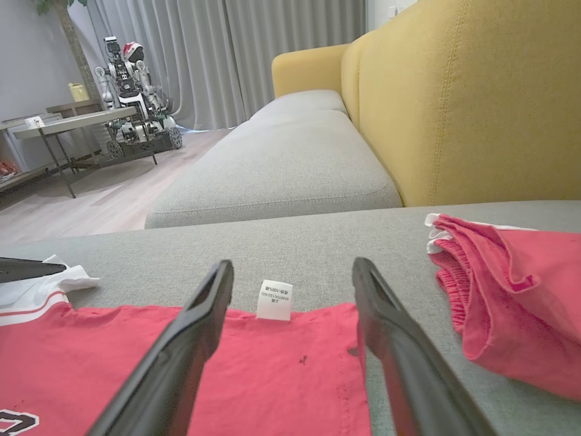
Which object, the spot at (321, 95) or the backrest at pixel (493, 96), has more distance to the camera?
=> The spot at (321, 95) lies farther out.
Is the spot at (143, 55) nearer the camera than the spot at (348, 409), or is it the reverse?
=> The spot at (348, 409), it seems.
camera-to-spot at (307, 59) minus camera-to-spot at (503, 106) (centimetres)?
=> 198.3cm behind.
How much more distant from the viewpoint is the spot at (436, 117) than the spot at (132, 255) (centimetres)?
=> Approximately 10.3cm.
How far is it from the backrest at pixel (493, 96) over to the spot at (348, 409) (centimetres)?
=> I'd say 46.4cm.
